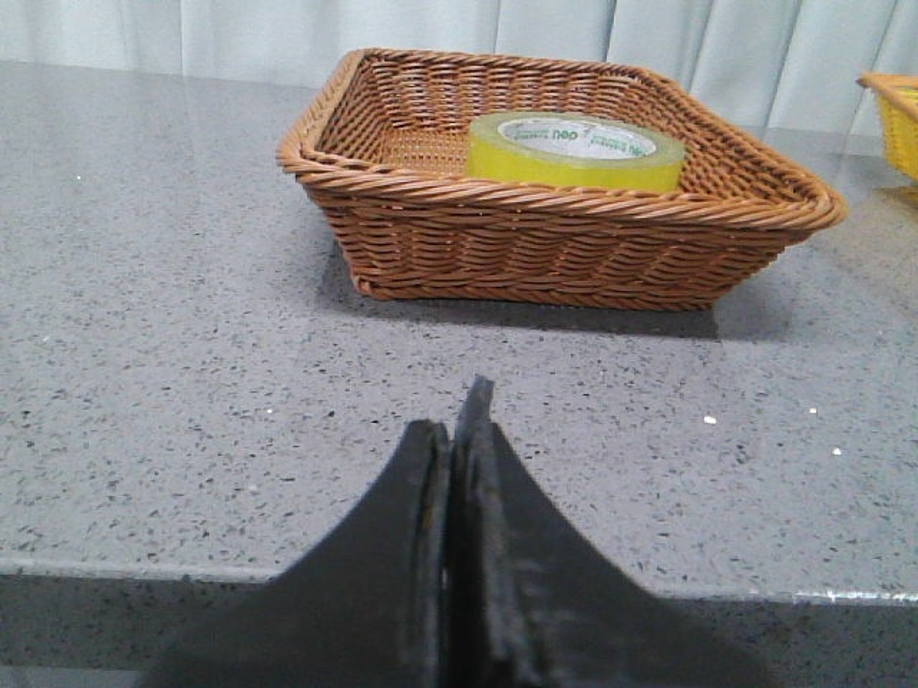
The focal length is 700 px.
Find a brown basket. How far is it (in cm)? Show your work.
Pixel: (651, 257)
Edges: (286, 169), (835, 193)
Size in the image = √((835 − 286)² + (193 − 169)²) = 550 px
Actual size ≈ 23.1 cm
Depth = focal length × actual size / size in the image = 700 × 23.1 / 550 = 29.4 cm
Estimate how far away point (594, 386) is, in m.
0.275
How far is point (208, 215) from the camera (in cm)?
39.8
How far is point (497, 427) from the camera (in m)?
0.112
